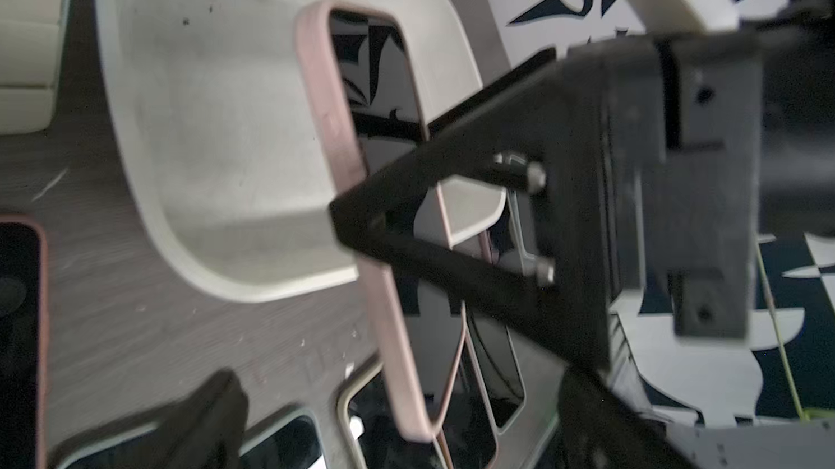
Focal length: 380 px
Query: Looking down the gripper's axis, how far ahead of the tips is the pink-cased phone at 420,427? No need to be exact.
Result: ~2 cm
Query: To point the jaws dead-on at the pink-cased phone at 420,427, how much should they move horizontally and vertically in the tool frame? No need to be exact.
Result: 1 cm right and 4 cm down
